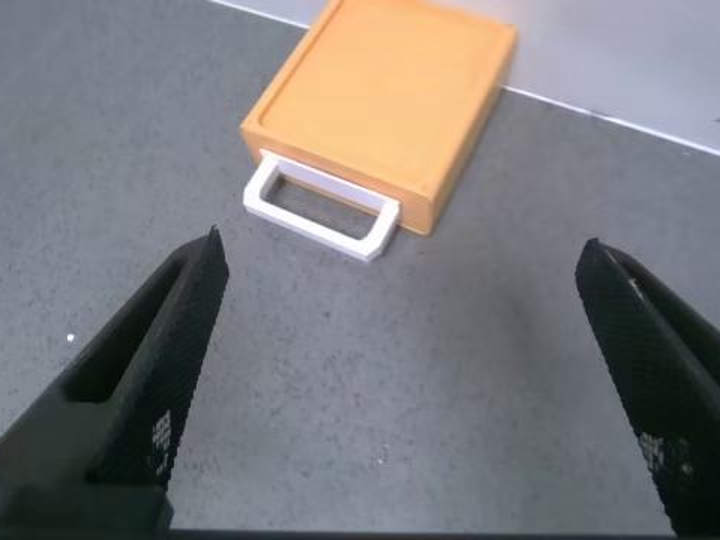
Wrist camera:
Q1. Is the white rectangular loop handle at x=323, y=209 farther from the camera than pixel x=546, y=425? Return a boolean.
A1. True

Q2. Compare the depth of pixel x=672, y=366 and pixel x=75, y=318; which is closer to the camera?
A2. Pixel x=672, y=366.

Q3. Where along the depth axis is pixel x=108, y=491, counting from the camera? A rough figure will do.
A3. ~62 millimetres.

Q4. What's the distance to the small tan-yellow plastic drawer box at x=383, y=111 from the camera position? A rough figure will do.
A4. ~453 millimetres.

